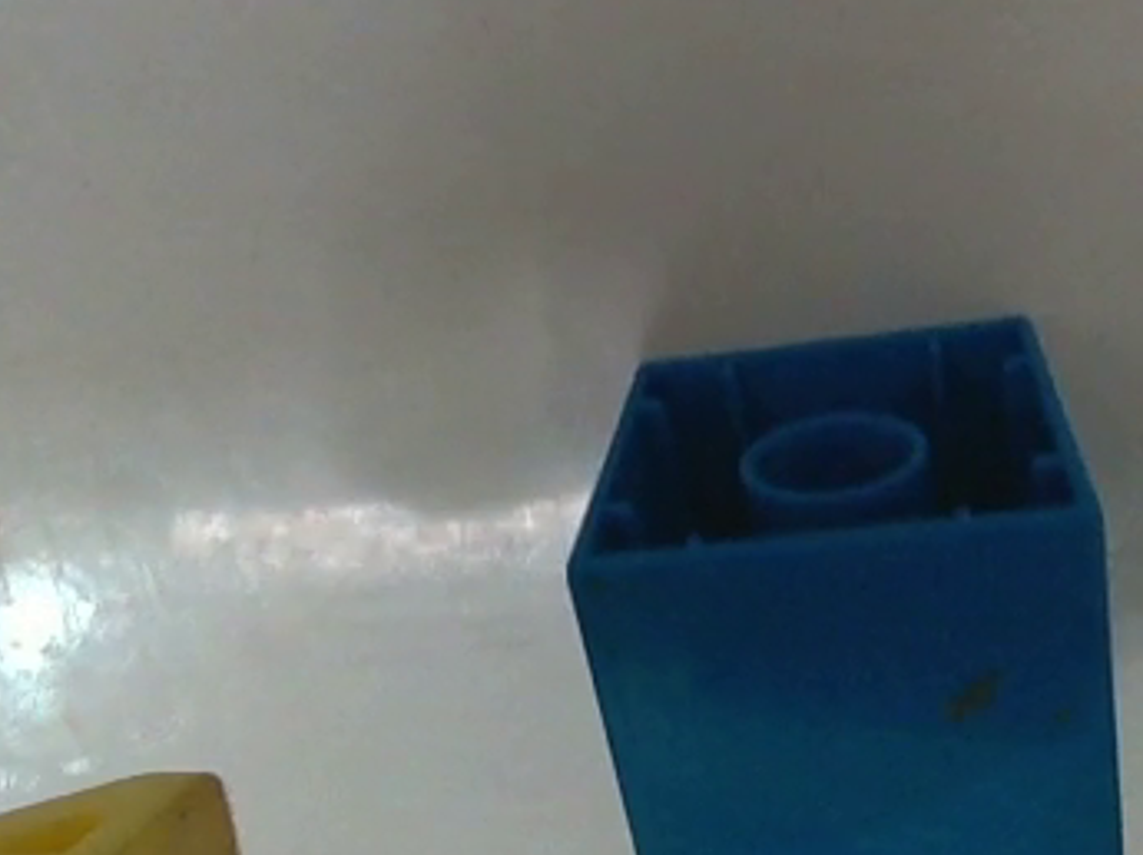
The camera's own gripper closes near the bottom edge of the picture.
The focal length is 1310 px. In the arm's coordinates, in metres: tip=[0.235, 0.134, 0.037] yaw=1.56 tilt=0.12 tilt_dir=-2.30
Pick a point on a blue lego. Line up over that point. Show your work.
Blue lego: pixel (836, 574)
Going straight down, the gripper lands at: (711, 843)
Gap right in the picture ≈ 0.009 m
Gap up in the picture ≈ 0.027 m
Picture right, in the arm's axes = (cos(yaw), sin(yaw)) = (cos(1.56), sin(1.56)) = (0.011, 1.000)
Picture up, in the arm's axes = (-sin(yaw), cos(yaw)) = (-1.000, 0.011)
Move = gap right * picture right + gap up * picture up = 0.009 * (0.011, 1.000) + 0.027 * (-1.000, 0.011) = (-0.027, 0.009) m
Goal = tip + move = (0.235, 0.134) + (-0.027, 0.009) = (0.208, 0.143) m
Distance to move = sqrt((-0.027)^2 + 0.009^2) = 0.028 m
Lined up before moving (within 0.02 m)? 0.028 >= 0.02, so no
